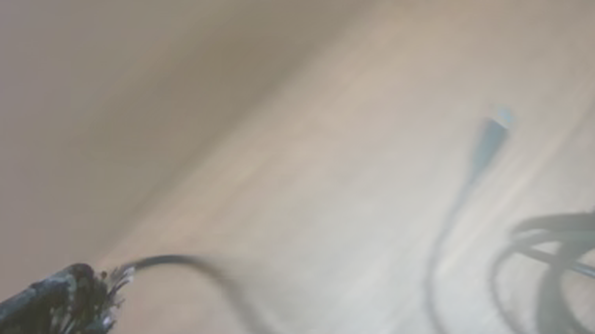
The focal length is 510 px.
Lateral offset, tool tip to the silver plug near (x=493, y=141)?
Maybe 0.072 m right.
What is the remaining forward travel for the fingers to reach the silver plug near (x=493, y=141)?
0.188 m.
